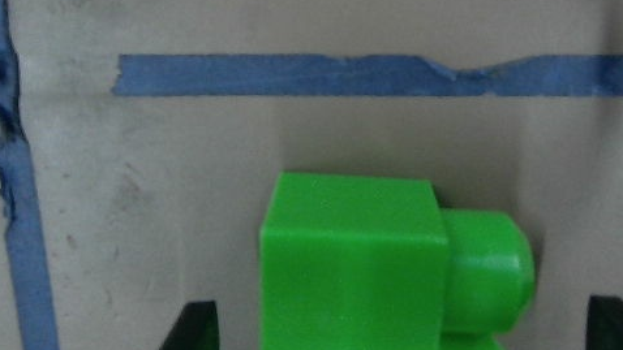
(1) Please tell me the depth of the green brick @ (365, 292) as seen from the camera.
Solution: Estimated at 122 mm.
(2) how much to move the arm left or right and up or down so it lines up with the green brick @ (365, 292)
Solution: The offset is 9 mm left and 22 mm up.
